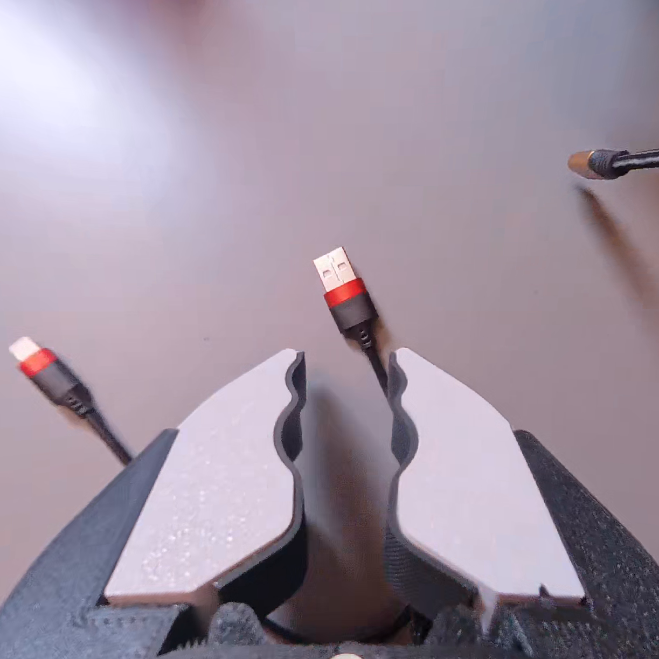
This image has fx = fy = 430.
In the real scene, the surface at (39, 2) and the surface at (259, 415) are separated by 19 centimetres, point to point.
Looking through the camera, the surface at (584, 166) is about 17 centimetres away.
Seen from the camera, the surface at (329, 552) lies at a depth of 14 centimetres.
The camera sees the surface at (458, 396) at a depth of 10 centimetres.
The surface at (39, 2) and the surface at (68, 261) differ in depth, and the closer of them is the surface at (68, 261).
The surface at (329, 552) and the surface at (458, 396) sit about 8 centimetres from each other.
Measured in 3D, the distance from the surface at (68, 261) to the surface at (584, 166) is 19 centimetres.
